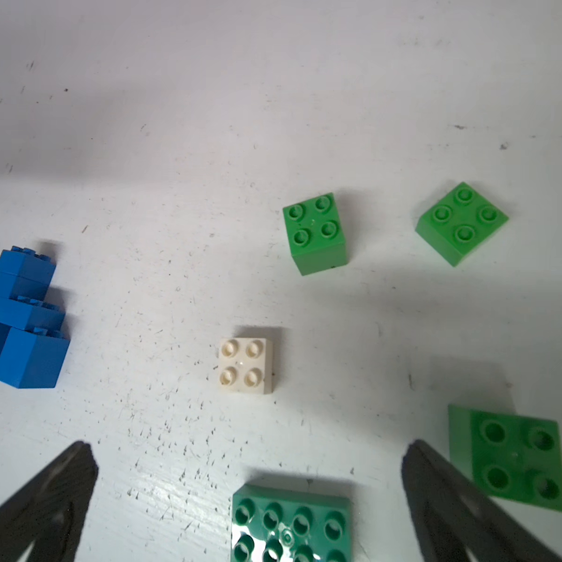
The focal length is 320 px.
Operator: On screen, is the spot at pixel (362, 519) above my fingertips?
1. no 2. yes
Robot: 1.
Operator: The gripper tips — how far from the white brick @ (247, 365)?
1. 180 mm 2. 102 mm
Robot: 2.
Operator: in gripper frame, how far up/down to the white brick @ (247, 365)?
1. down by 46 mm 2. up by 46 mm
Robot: 1.
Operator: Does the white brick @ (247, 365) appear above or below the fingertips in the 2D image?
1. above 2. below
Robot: 1.
